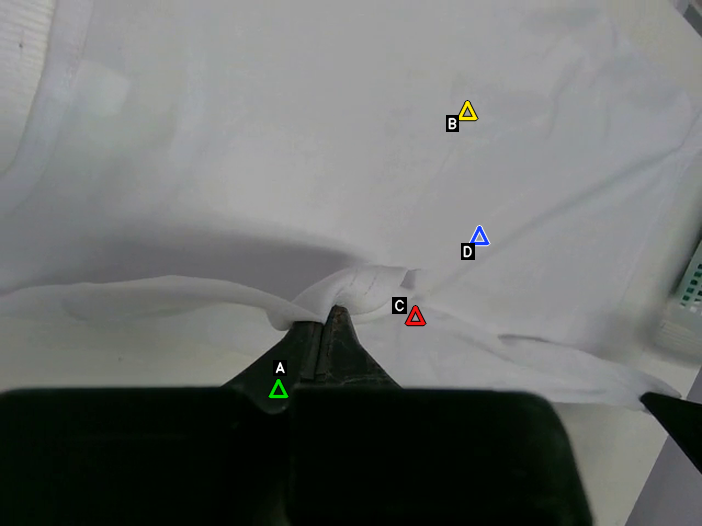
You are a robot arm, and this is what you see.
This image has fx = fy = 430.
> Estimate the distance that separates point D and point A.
Approx. 32.2 centimetres
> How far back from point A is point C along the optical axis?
Approx. 28.3 centimetres
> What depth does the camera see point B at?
Approx. 32.6 centimetres
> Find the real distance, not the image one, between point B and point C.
Approx. 16.7 centimetres
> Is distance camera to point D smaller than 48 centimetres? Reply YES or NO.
YES
